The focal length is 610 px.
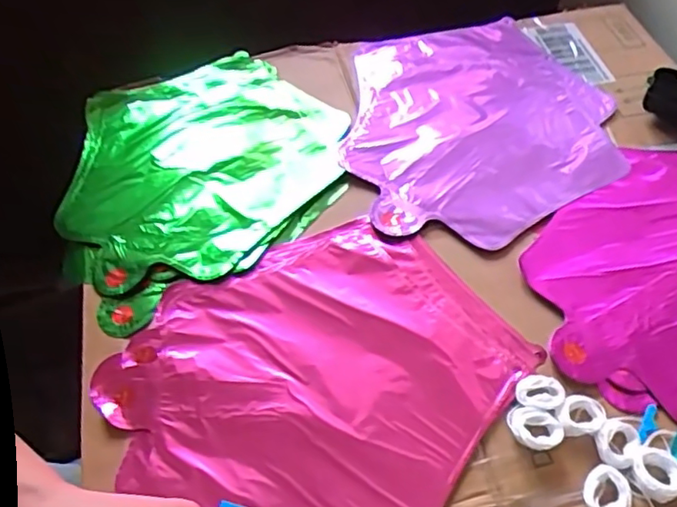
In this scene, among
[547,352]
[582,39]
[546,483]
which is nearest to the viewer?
[546,483]

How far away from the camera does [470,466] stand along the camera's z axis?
1.236 feet

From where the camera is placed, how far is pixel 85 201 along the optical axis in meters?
0.53

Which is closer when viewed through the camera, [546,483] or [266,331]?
[546,483]

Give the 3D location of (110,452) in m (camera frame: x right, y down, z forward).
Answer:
(-0.150, 0.131, 0.400)

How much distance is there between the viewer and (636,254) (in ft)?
1.53

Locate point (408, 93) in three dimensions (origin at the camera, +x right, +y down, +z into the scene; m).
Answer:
(0.067, -0.154, 0.582)

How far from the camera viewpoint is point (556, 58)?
2.034 ft

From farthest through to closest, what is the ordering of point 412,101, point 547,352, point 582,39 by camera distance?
point 582,39
point 412,101
point 547,352

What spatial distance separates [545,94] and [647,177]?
129 mm

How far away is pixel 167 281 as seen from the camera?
0.47m

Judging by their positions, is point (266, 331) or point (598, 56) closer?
point (266, 331)

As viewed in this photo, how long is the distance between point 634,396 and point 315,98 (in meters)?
0.37

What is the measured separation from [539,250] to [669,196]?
128 mm

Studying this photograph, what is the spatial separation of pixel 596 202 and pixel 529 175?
5.8 cm

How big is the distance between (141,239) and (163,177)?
75 millimetres

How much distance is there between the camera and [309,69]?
0.62 meters

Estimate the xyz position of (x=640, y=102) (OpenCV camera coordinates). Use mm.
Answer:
(286, -143, 575)

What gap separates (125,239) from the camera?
493mm

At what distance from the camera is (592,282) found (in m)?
0.45

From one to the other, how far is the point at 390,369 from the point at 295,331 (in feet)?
0.24

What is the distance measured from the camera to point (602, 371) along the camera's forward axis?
409 millimetres

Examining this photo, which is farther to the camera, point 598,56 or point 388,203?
point 598,56
